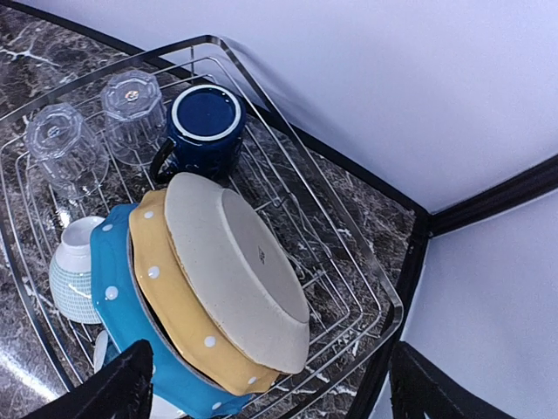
Range to the navy mug seen at (205, 122)? Roughly is fine. Answer in a sentence. I'd say 28 cm.
Which has more distance from the camera: point (497, 131) or point (495, 394)? Tell me briefly. Point (497, 131), I'd say.
Determine the distance from the navy mug seen at (205, 122) to the glossy blue plate seen at (112, 301). Roughly is fine. Tell me briefly. Straight line: 19 cm.
At what distance from the camera does the dotted mustard plate seen at (175, 301) appear? Roughly is fine. Answer in a sentence. That's 16 cm.
closest to cam between the matte cream plate seen at (248, 271) and the glossy blue plate seen at (112, 301)? Answer in a sentence. It looks like the glossy blue plate is nearer.
Are the camera and point (23, 242) more than 70 cm apart? (yes/no) no
How far off is the dotted mustard plate seen at (175, 301) from the matte cream plate seen at (248, 271)? Roughly is fine. Tell me briefly. About 5 cm apart.
Which object lies further away from the lens, point (264, 403) or point (385, 123)? Answer in a sentence. My answer is point (385, 123).
